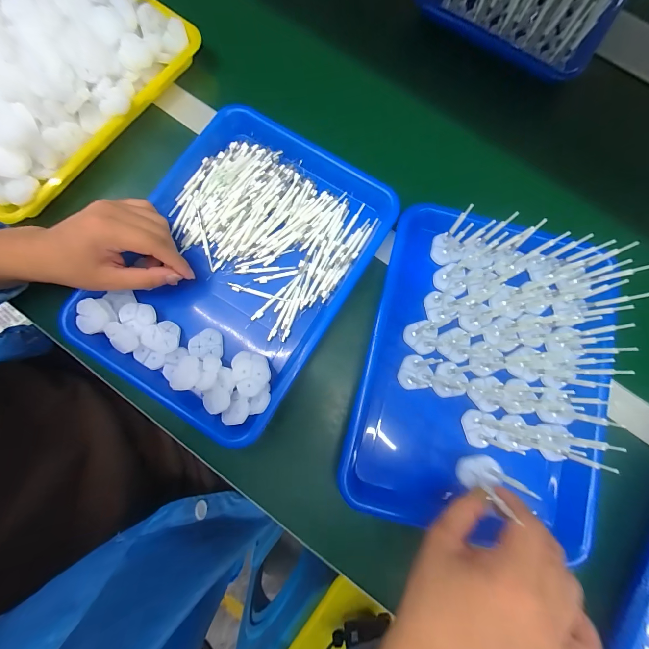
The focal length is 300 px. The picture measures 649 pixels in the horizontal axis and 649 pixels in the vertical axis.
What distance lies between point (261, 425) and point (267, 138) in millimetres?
333

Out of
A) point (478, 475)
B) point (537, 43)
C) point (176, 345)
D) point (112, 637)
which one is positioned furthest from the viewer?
point (537, 43)

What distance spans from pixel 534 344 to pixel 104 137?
1.800 ft

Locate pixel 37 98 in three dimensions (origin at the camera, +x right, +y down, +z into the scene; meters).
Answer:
(-0.313, -0.247, 0.325)

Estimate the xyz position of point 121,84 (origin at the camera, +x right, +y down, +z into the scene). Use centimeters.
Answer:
(-24.0, -28.3, 35.1)

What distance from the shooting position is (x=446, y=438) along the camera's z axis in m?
0.325

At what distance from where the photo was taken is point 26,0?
0.329 m

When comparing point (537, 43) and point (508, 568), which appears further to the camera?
point (537, 43)

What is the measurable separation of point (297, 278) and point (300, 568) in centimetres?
54.1

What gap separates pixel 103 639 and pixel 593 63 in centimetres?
86.5

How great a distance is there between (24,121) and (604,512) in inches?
31.11

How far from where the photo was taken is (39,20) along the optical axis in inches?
12.69

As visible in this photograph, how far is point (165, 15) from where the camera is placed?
0.365 meters

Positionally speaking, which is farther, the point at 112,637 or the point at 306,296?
the point at 306,296

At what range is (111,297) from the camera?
33.2cm

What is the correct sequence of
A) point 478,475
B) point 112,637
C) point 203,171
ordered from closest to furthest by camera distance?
point 112,637 < point 478,475 < point 203,171

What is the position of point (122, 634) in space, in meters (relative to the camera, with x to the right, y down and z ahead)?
(-0.136, 0.209, 0.201)

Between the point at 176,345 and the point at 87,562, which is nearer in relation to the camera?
the point at 87,562

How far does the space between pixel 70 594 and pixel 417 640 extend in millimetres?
227

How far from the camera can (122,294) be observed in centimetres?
33.4

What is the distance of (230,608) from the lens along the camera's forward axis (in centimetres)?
91.5

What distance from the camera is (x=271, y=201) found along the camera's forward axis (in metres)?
0.346

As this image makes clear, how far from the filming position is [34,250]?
0.913 ft
